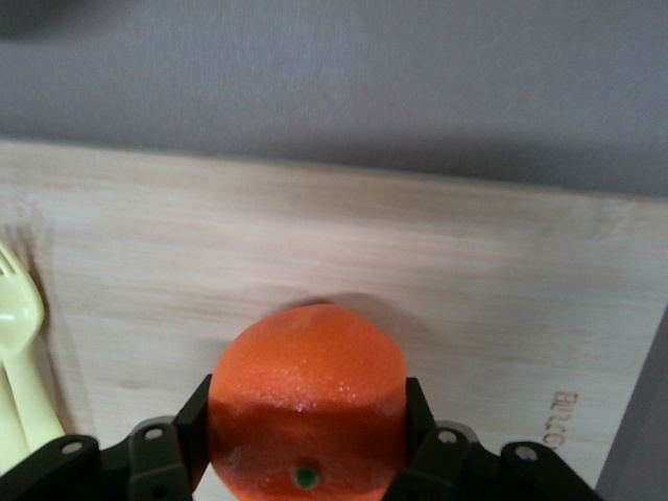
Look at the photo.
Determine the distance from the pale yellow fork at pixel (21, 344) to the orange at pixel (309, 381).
About 5.6 in
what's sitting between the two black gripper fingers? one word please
orange
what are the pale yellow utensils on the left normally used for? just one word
eating
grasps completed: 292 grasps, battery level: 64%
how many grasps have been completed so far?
292 grasps have been completed so far.
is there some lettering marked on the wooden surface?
yes, there's some lettering near its right side.
